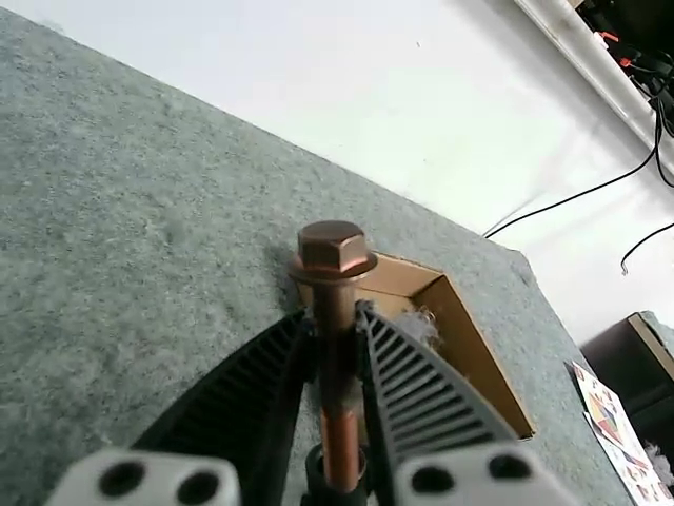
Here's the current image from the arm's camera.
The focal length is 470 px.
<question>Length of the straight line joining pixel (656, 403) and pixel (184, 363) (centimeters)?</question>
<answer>124.6 cm</answer>
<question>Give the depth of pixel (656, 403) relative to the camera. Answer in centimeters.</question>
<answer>112.4 cm</answer>
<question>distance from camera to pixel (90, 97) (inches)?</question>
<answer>13.6 in</answer>
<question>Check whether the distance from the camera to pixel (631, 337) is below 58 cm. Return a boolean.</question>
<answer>false</answer>
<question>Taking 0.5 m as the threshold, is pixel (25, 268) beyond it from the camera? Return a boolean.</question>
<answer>false</answer>
